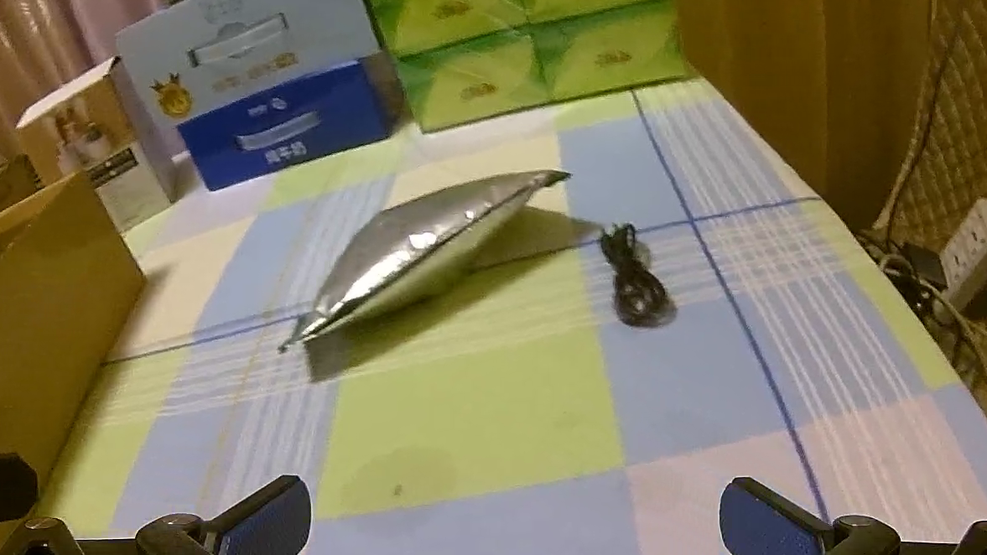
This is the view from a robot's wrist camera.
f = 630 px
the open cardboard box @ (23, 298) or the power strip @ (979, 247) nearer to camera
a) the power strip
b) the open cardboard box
b)
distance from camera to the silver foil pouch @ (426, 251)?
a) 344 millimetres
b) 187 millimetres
a)
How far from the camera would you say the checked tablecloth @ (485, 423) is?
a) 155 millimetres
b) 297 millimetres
b)
